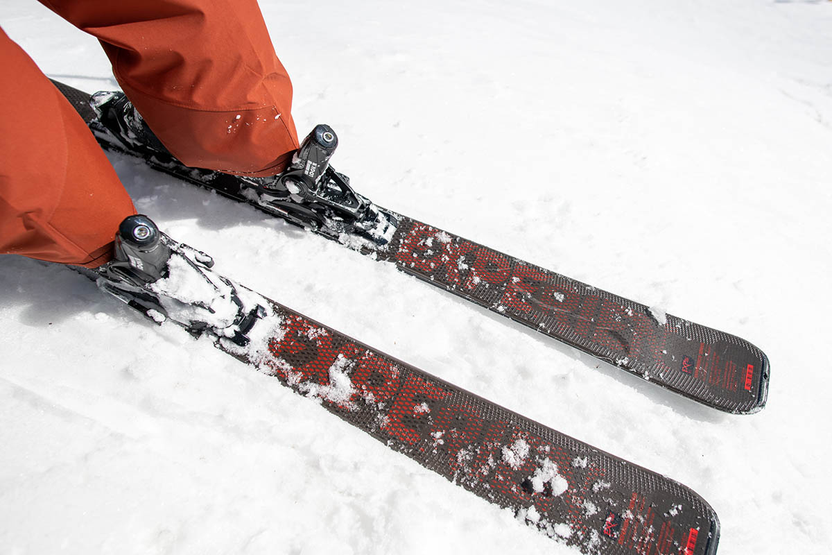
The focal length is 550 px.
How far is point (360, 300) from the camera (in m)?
0.808
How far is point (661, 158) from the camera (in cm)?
112.9
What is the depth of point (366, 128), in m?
1.063
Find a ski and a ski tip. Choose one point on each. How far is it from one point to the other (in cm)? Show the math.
Ski: at (494, 281), depth ≈ 83.3 cm
Ski tip: at (762, 385), depth ≈ 76.5 cm
Offset in the image plane ≈ 39.4 cm
Depth offset = 83.3 - 76.5 = 6.8 cm
Distance = sqrt(offset in the image plane^2 + depth offset^2) = sqrt(39.4^2 + 6.8^2) = 40.0 cm
